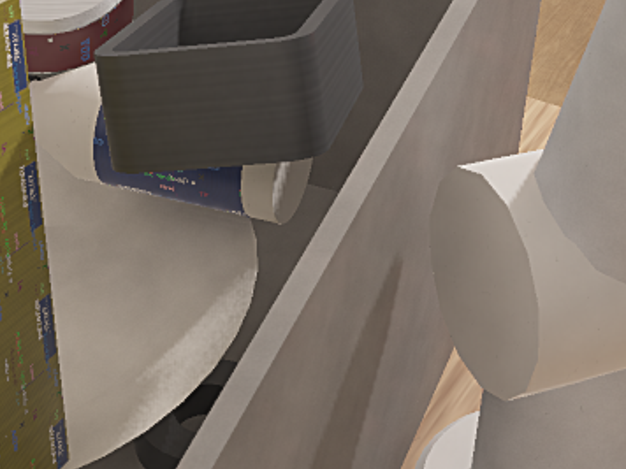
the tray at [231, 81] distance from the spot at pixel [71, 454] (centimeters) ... 18
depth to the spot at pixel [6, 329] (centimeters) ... 65
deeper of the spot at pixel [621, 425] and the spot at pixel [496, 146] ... spot at pixel [496, 146]
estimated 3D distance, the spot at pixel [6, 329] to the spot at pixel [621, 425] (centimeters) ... 24
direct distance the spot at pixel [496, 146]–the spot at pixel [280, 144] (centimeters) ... 19
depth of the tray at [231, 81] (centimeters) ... 64
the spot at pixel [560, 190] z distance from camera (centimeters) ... 58
